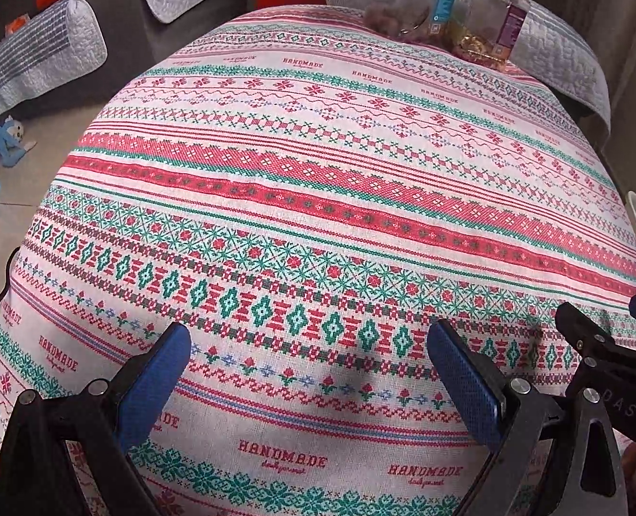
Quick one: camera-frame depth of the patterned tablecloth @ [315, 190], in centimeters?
It's 17.5 centimeters away.
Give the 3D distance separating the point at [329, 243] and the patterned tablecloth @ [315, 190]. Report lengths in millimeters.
Just about 36 millimeters.
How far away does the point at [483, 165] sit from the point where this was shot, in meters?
Maybe 0.202 meters.
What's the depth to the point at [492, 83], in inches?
About 10.3 inches.
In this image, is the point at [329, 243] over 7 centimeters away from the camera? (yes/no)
Yes.
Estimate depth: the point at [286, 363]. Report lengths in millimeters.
About 131 millimeters from the camera.
